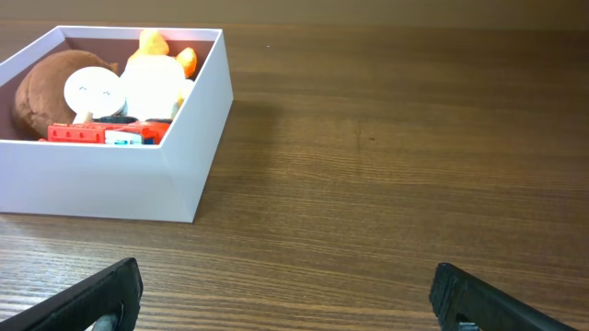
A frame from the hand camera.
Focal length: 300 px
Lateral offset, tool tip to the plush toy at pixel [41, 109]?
0.227 metres left
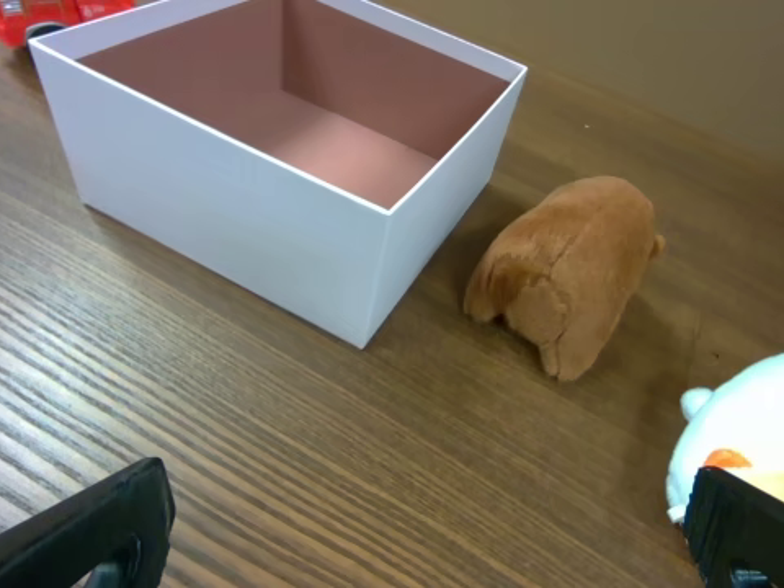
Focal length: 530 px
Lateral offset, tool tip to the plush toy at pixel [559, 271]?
0.056 metres right
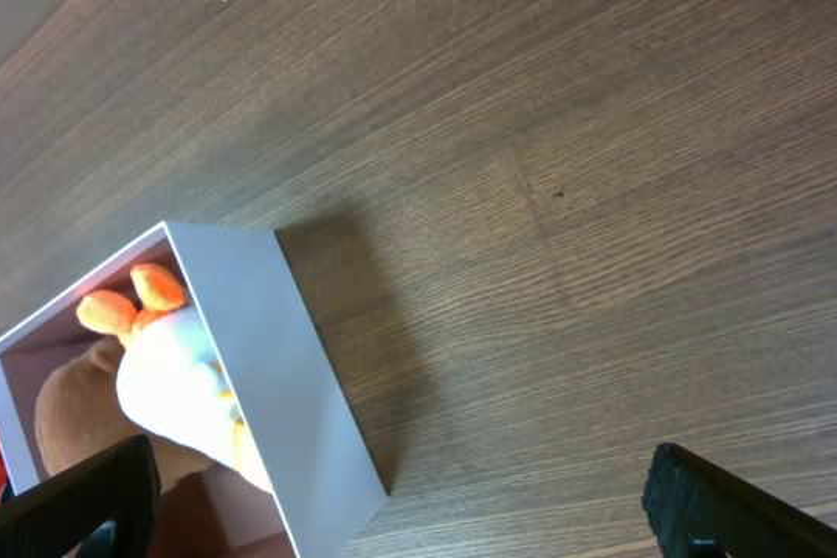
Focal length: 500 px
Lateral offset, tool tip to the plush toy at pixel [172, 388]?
0.136 metres left
